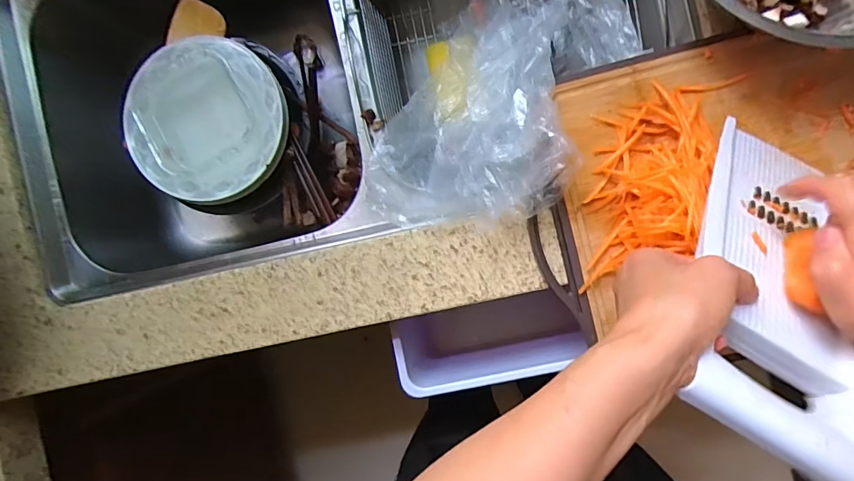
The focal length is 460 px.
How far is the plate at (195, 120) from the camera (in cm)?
54.7
